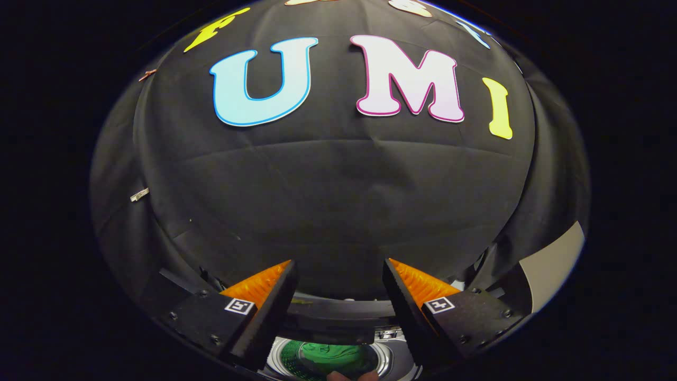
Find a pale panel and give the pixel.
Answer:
[556, 264]

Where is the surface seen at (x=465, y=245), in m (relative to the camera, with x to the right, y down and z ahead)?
(0.533, 0.242, 0.594)

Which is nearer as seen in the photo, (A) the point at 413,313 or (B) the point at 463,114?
(A) the point at 413,313

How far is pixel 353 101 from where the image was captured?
14.10 inches

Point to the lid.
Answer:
(328, 322)

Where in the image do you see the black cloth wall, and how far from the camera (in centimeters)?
(338, 201), 47.6 centimeters

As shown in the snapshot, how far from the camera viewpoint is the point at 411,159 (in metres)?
0.433

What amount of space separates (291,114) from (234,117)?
0.163m

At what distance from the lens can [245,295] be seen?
3.37 inches

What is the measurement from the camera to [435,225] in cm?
53.9

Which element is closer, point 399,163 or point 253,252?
point 399,163

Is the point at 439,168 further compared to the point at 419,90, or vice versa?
the point at 439,168

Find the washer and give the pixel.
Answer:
(383,360)

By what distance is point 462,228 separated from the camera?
557 mm

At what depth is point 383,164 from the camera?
1.432 ft

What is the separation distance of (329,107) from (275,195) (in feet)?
0.982

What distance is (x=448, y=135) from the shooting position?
16.02 inches

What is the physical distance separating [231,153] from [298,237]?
0.355 metres

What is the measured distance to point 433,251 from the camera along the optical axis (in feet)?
1.938

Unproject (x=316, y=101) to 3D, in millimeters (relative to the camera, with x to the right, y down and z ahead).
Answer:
(-65, -261, 352)

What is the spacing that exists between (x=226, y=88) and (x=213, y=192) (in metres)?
0.361
